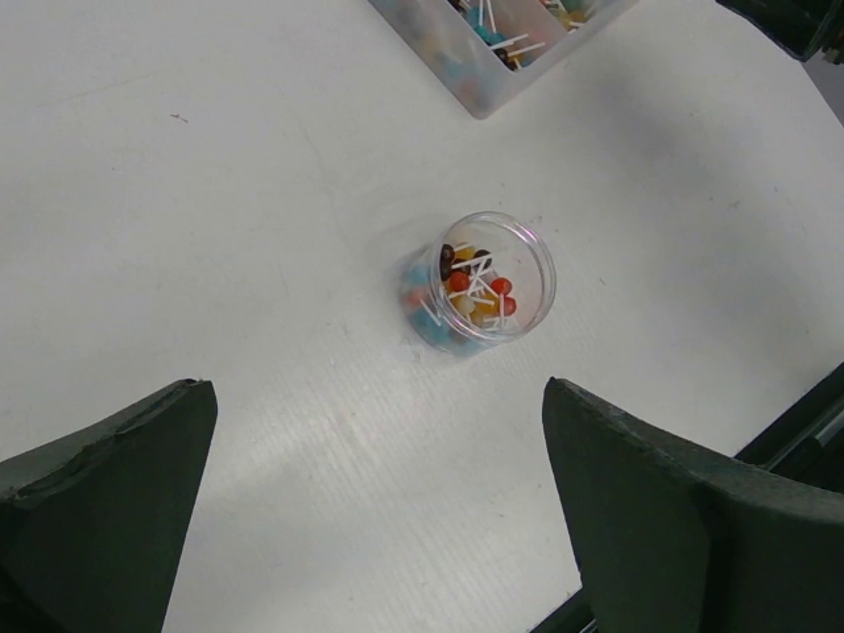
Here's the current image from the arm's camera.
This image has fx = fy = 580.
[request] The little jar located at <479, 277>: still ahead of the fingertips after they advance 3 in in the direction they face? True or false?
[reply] True
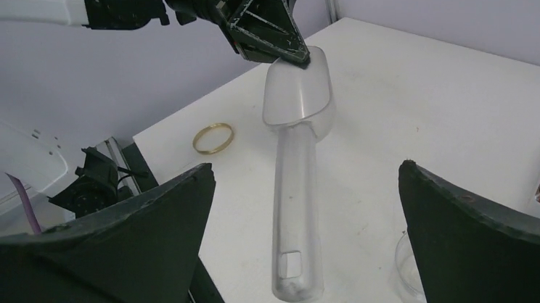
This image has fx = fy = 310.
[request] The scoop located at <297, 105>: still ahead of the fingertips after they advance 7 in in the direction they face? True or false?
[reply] False
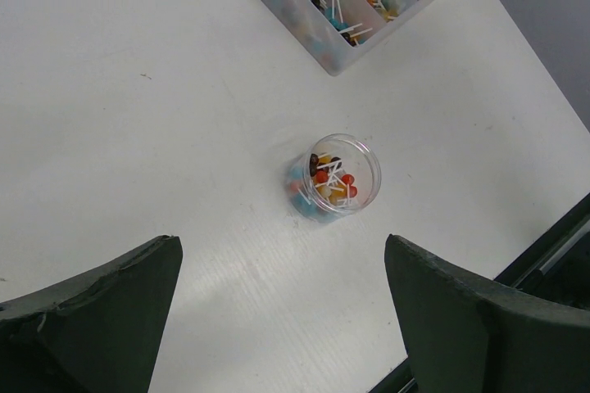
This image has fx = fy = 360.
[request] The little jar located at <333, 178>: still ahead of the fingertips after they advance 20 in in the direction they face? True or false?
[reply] False
